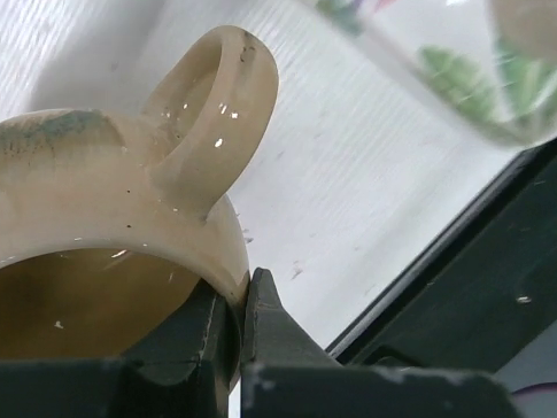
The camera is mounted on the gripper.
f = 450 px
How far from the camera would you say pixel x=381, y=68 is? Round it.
23 centimeters.
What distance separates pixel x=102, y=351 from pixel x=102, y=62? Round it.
12 centimeters.
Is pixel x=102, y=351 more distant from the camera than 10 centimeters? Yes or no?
Yes.
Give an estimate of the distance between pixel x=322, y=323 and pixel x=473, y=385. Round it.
28 centimeters.
